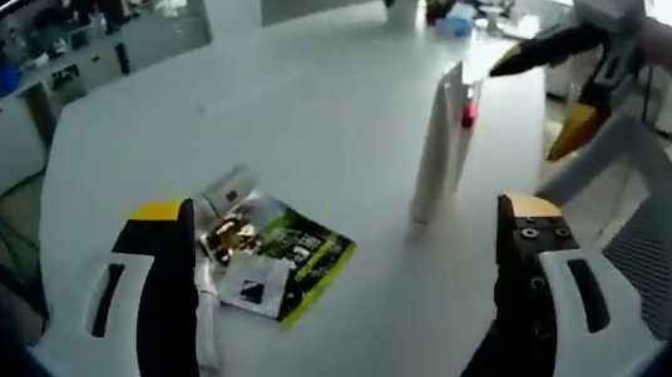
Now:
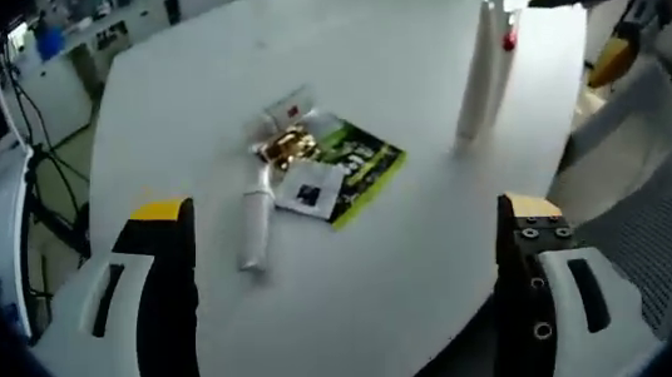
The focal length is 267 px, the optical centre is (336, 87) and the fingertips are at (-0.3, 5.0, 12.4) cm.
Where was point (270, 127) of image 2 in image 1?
[208, 212]
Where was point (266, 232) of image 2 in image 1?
[211, 335]
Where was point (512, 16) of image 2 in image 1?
[471, 89]
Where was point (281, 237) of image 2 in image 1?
[229, 336]
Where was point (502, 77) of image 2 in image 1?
[459, 155]
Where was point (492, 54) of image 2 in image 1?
[449, 133]
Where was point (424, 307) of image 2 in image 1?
out of view
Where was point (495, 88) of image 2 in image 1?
[453, 169]
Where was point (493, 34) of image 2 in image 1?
[451, 112]
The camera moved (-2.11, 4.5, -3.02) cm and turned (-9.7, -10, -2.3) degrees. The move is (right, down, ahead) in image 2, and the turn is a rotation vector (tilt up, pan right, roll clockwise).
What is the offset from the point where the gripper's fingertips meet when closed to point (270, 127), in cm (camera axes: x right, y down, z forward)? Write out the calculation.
In image 1: (208, 212)
Lens distortion: too large to triangulate
Estimated depth: about 33.8 cm
Right of the camera: about -8.7 cm
Down from the camera: about 5.2 cm
From the fingertips = (right, down, depth) - fingertips = (-8.7, 5.2, 33.8) - (-0.3, 5.0, 12.4) = (-8.4, 0.2, 21.4) cm
If I closed now, would that point be between the fingertips? no
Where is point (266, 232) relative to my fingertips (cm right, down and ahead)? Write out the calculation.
In image 1: (211, 335)
Lens distortion: too large to triangulate
Estimated depth: about 21.0 cm
Right of the camera: about -6.4 cm
Down from the camera: about 13.2 cm
From the fingertips = (right, down, depth) - fingertips = (-6.4, 13.2, 21.0) - (-0.3, 5.0, 12.4) = (-6.1, 8.2, 8.6) cm
If I closed now, would that point be between the fingertips? no
